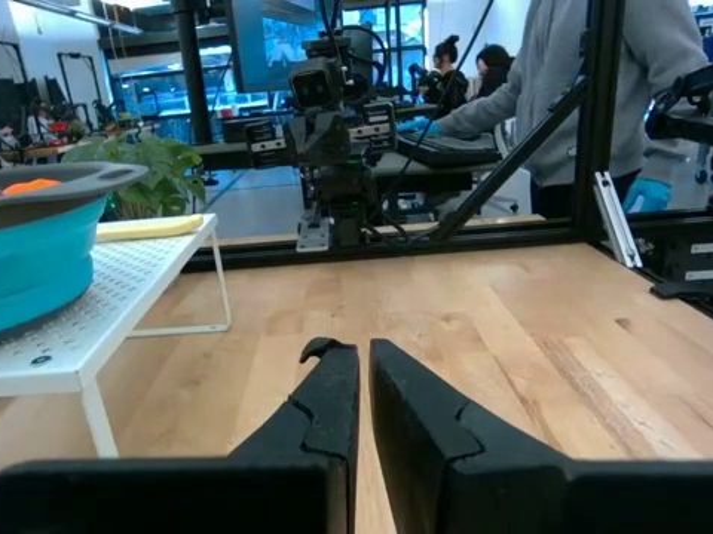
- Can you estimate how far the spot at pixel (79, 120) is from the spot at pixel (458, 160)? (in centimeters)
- Approximately 423.2 cm.
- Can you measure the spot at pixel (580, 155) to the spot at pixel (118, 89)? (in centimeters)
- 469.5 cm or so.
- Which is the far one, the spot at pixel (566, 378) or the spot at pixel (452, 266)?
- The spot at pixel (452, 266).
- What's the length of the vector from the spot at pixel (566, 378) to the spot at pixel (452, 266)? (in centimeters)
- ~29.7 cm
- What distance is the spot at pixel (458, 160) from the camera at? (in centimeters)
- Approximately 109.8 cm.
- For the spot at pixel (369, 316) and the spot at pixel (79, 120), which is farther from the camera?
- The spot at pixel (79, 120), it's more distant.
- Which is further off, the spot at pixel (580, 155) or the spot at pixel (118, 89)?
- The spot at pixel (118, 89).
